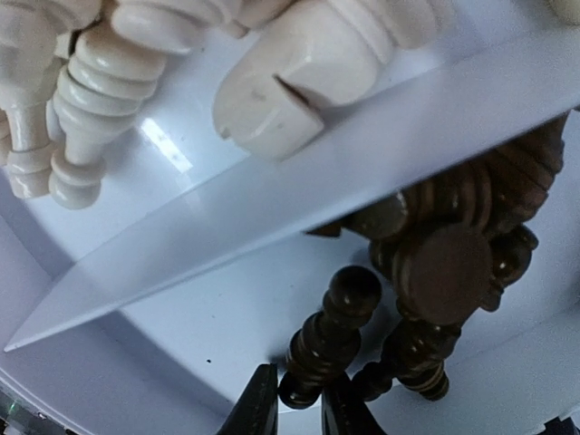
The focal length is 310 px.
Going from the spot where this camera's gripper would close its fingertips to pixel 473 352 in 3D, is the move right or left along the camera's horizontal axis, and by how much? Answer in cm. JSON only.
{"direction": "right", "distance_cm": 6.4}

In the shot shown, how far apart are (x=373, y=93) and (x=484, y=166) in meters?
0.024

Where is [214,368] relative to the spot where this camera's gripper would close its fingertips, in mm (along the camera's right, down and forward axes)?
(-30, 0, 5)

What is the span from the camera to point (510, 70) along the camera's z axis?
34mm

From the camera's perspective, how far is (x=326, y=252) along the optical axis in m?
0.069

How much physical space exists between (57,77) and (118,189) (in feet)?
0.097

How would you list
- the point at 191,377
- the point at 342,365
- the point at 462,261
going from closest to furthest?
the point at 462,261
the point at 342,365
the point at 191,377

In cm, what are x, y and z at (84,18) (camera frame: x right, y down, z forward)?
(-2.5, -2.3, 2.5)

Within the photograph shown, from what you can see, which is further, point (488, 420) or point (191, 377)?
point (191, 377)

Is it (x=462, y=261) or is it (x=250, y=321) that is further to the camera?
(x=250, y=321)

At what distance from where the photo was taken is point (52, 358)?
0.066 metres

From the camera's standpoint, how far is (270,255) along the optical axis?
0.070 metres

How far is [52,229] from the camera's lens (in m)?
0.069

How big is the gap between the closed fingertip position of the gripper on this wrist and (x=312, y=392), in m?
0.014

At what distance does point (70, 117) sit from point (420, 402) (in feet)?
0.420

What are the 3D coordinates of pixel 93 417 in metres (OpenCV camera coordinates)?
(-0.064, 0.064, 0.068)

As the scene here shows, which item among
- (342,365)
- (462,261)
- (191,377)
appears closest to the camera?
(462,261)

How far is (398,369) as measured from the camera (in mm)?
73

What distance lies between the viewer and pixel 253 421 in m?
0.061

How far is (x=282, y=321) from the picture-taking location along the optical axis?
82 millimetres

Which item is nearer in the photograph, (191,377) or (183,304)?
(183,304)

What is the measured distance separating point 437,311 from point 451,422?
74 mm

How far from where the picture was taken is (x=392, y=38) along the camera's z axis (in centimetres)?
3.5

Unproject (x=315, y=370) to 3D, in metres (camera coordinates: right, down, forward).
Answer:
(0.005, 0.038, 0.069)

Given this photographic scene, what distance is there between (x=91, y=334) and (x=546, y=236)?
0.477ft

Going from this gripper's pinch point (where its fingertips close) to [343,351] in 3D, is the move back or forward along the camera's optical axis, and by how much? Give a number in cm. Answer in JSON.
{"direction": "back", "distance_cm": 2.5}
